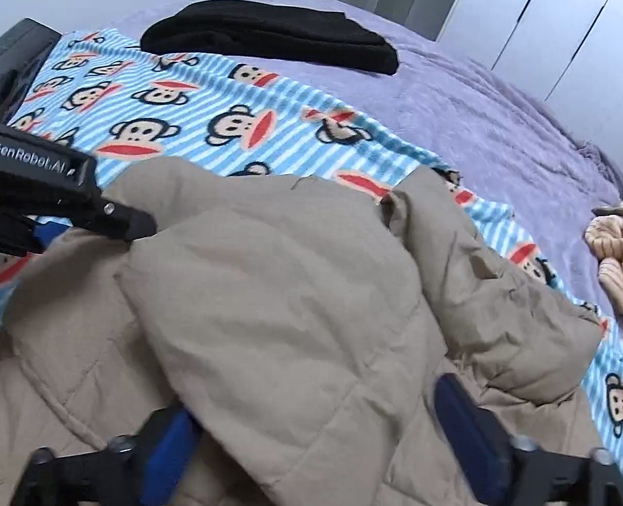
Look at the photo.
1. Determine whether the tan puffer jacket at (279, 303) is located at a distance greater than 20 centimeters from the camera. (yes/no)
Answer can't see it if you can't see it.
No
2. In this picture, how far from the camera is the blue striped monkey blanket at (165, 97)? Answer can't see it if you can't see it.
In camera coordinates, the blue striped monkey blanket at (165, 97) has a depth of 32.3 centimeters.
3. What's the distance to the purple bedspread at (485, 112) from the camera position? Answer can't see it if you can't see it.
The purple bedspread at (485, 112) has a depth from the camera of 57.2 centimeters.
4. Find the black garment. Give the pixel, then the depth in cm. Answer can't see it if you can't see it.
(274, 40), 45.6 centimeters
